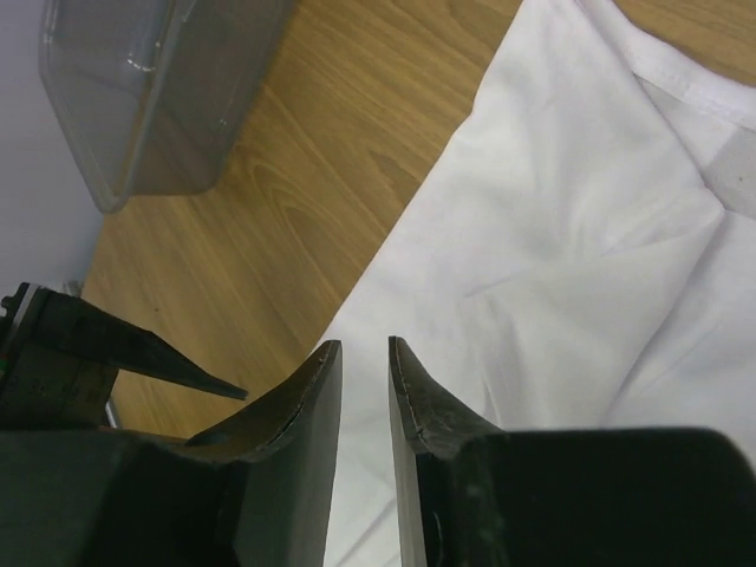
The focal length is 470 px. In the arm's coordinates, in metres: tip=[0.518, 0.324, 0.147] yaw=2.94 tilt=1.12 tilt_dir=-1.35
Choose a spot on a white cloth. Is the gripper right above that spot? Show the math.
White cloth: pixel (565, 272)
Spot straight below the gripper: (512, 339)
Gap right in the image: about 0.028 m
Gap up in the image: about 0.031 m
Image right, in the arm's axes = (cos(yaw), sin(yaw)) = (cos(2.94), sin(2.94)) = (-0.980, 0.200)
Image up, in the arm's axes = (-sin(yaw), cos(yaw)) = (-0.200, -0.980)
Move = gap right * image right + gap up * image up = 0.028 * (-0.980, 0.200) + 0.031 * (-0.200, -0.980) = (-0.034, -0.025) m
New position = tip + move = (0.518, 0.324) + (-0.034, -0.025) = (0.484, 0.299) m
Distance to move = sqrt((-0.034)^2 + (-0.025)^2) = 0.042 m
Lined up (within 0.02 m)? 0.042 >= 0.02, so no
